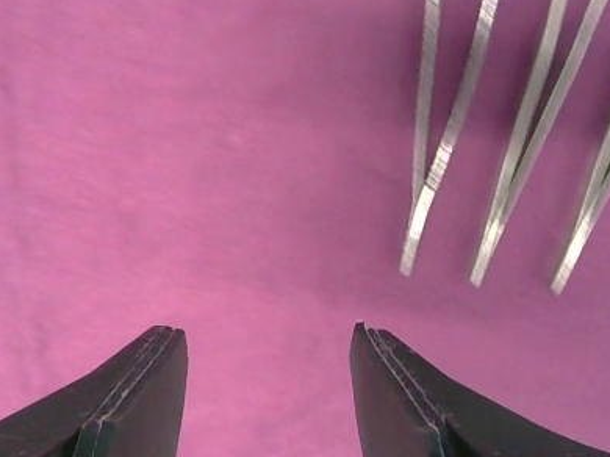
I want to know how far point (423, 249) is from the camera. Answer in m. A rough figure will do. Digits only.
0.23
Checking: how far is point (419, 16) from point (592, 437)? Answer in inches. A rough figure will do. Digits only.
8
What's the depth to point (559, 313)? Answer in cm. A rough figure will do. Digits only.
24
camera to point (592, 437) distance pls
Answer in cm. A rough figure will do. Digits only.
27
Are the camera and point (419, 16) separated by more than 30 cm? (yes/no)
no
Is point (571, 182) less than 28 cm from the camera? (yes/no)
yes
